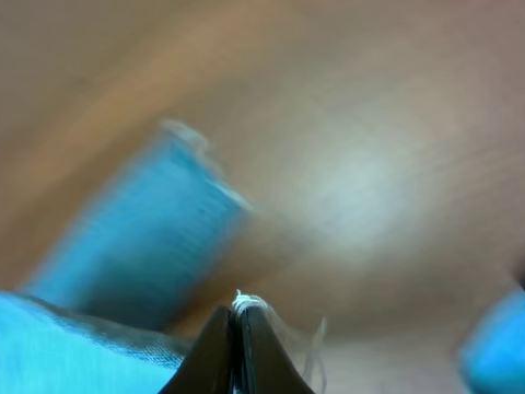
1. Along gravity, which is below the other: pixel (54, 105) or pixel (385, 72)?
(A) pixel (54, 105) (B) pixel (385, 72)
(B)
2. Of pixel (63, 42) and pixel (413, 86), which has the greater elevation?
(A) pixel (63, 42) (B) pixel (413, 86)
(A)
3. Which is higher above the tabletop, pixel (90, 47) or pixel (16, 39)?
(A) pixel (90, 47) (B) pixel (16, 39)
(B)
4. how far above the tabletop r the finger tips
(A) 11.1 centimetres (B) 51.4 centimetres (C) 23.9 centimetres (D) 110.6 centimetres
(C)
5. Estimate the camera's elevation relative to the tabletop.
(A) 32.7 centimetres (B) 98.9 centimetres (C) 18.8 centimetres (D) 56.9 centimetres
(A)
